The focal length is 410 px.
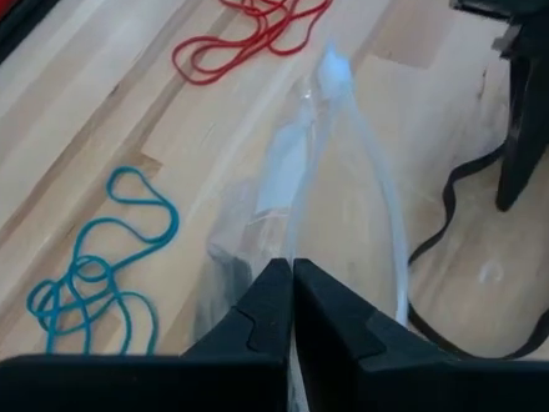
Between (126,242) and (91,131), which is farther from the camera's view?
(91,131)

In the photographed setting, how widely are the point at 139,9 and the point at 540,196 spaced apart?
1.143 ft

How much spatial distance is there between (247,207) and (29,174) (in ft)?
0.60

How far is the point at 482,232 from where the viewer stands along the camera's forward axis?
22.6 centimetres

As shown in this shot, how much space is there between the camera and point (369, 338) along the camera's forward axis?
0.213 feet

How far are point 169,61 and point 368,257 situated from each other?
0.739 feet

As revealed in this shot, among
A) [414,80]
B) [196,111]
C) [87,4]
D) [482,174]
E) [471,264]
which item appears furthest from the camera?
[87,4]

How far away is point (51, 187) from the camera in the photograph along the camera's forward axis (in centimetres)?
29.1

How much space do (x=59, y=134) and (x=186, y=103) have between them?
11.0 cm

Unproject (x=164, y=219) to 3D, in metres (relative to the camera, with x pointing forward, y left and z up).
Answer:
(0.263, 0.074, -0.009)

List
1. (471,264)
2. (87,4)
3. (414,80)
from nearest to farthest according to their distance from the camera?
(471,264) < (414,80) < (87,4)

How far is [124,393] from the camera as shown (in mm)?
34

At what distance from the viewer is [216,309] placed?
0.758 ft

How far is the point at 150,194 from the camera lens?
273 mm

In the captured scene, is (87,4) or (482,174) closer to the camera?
(482,174)

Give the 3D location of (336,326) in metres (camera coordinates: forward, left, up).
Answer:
(0.068, -0.010, -0.020)

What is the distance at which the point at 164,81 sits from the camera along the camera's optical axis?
0.32m

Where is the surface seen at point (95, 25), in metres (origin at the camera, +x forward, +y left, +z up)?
(0.365, 0.168, 0.169)

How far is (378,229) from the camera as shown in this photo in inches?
9.22

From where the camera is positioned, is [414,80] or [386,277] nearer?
[386,277]

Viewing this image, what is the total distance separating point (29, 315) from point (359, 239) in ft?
0.70

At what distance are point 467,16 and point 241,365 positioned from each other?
0.33 metres

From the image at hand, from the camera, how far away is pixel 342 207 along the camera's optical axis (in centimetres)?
24.3
